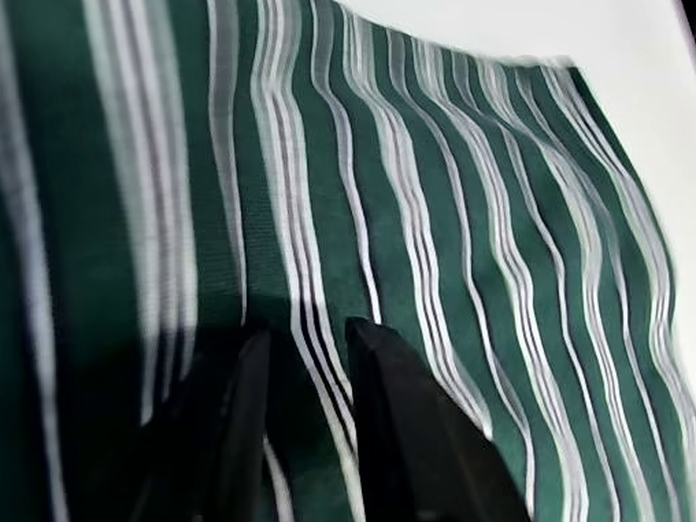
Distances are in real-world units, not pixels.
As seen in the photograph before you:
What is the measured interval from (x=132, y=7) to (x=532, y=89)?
183 millimetres

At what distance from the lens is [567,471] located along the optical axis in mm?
158

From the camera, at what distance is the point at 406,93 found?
0.515 feet

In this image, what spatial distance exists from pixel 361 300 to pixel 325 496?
0.165 ft

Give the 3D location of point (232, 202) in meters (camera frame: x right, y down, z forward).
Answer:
(-0.028, -0.014, 0.101)

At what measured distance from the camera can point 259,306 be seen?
0.100 m

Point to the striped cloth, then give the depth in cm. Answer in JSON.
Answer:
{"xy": [463, 267], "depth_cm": 14.7}

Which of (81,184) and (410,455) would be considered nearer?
(410,455)

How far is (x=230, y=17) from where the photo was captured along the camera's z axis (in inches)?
4.54

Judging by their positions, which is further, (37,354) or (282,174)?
(282,174)

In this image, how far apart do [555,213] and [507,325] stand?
65 mm

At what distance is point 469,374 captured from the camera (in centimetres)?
14.0

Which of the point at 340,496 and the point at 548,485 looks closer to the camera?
the point at 340,496

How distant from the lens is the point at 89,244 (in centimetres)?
8.1

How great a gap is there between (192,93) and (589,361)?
183mm

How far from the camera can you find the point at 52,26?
8.8 centimetres

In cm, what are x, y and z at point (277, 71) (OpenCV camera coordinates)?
(-2.0, -5.4, 12.2)

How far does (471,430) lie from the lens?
67 millimetres
